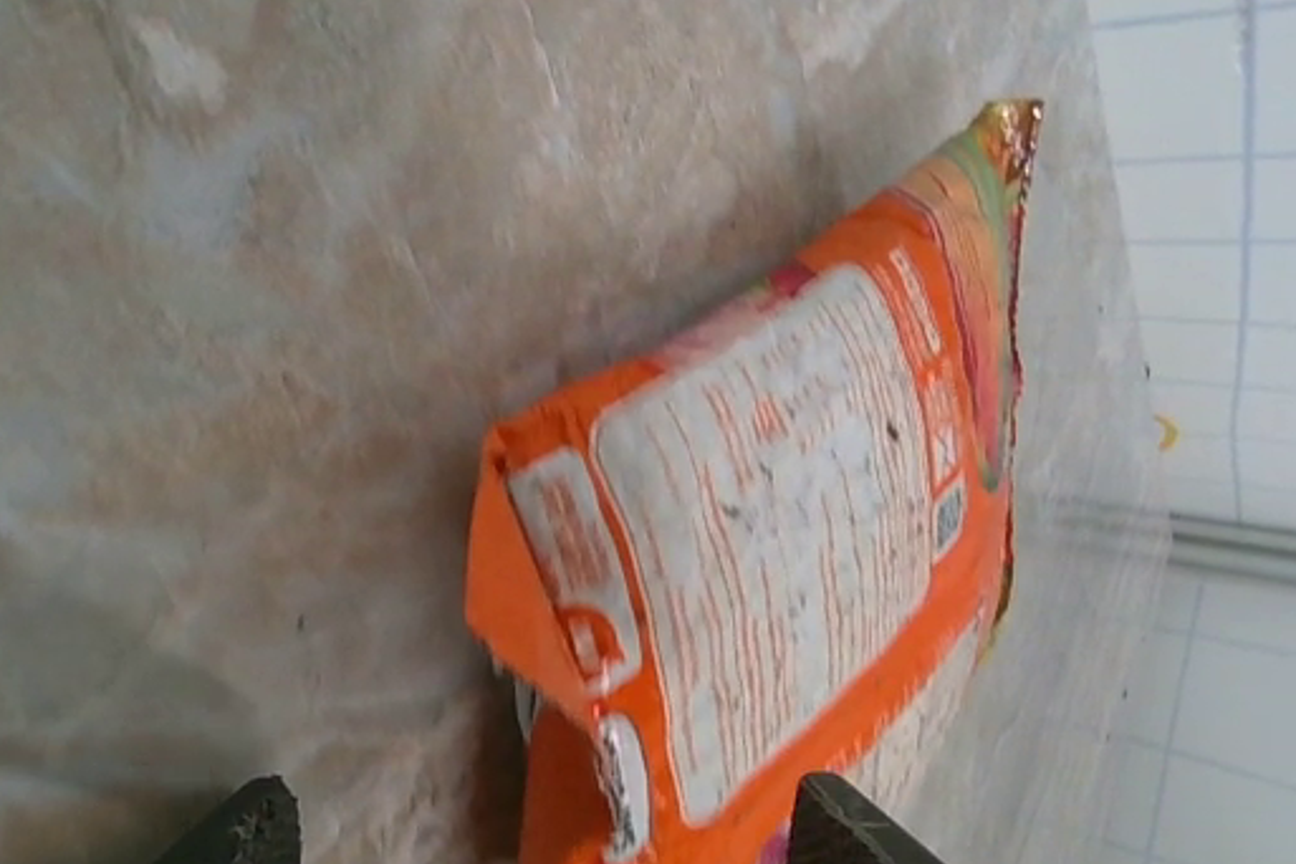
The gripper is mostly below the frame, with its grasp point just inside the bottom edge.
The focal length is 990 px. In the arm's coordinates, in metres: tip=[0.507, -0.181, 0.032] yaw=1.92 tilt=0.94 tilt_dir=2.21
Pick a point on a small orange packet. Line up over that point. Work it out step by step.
Small orange packet: pixel (744, 534)
Spot straight below the gripper: (376, 756)
Error right in the image: about 0.040 m
Error up in the image: about 0.020 m
Image right, in the arm's axes = (cos(yaw), sin(yaw)) = (cos(1.92), sin(1.92)) = (-0.342, 0.940)
Image up, in the arm's axes = (-sin(yaw), cos(yaw)) = (-0.940, -0.342)
Move = error right * image right + error up * image up = 0.040 * (-0.342, 0.940) + 0.020 * (-0.940, -0.342) = (-0.032, 0.031) m
Goal = tip + move = (0.507, -0.181) + (-0.032, 0.031) = (0.475, -0.150) m
Distance to move = sqrt((-0.032)^2 + 0.031^2) = 0.045 m
Lined up to begin with (within 0.02 m)? 0.045 >= 0.02, so no
